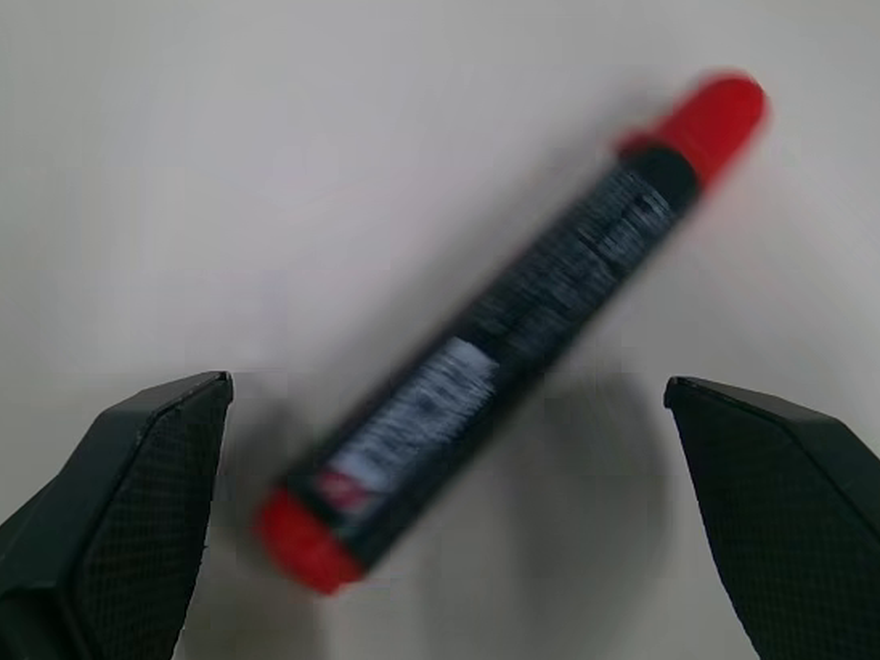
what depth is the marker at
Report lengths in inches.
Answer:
Depth: 4 inches.
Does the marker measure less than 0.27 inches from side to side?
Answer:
no
